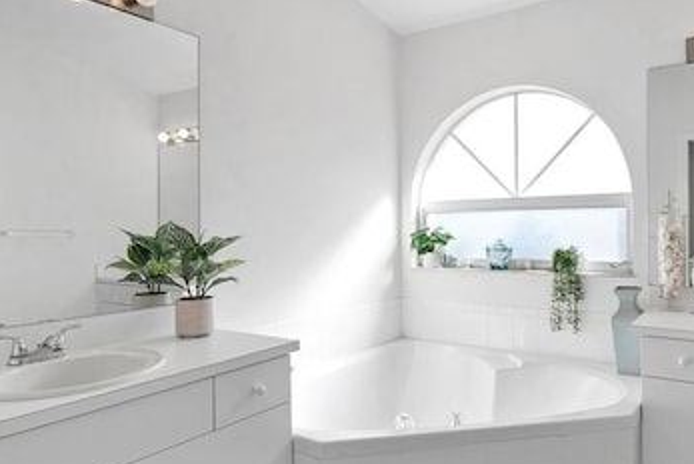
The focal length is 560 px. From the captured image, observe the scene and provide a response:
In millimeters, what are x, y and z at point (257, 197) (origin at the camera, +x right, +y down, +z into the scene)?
(-390, -153, 2610)

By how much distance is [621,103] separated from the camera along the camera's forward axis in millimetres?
2672

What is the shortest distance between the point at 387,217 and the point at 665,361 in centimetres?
178

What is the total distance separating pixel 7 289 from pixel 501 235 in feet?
7.84

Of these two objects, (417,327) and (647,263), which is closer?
(647,263)

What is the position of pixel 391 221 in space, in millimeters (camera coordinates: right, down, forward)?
(289, -62, 3406)

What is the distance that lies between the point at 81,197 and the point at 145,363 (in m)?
0.64

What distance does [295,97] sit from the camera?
2.81m

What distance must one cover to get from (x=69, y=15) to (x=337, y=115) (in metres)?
1.35

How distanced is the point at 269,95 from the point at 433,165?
1.22 m

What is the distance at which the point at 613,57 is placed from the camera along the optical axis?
2701mm

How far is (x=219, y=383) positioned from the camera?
1681 mm

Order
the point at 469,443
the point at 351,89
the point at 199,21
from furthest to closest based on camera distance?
1. the point at 351,89
2. the point at 199,21
3. the point at 469,443

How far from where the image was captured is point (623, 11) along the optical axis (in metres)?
2.67

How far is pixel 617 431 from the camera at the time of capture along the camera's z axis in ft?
6.28

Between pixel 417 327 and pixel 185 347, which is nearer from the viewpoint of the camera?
pixel 185 347

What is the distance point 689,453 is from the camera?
1949 millimetres

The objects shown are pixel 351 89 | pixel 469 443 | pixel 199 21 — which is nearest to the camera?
pixel 469 443

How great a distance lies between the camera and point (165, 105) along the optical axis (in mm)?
2285

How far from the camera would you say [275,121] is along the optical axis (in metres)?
2.70

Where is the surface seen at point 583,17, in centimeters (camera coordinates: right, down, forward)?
(123, -110, 280)

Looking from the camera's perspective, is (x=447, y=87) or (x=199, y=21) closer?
(x=199, y=21)

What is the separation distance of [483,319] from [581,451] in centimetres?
123
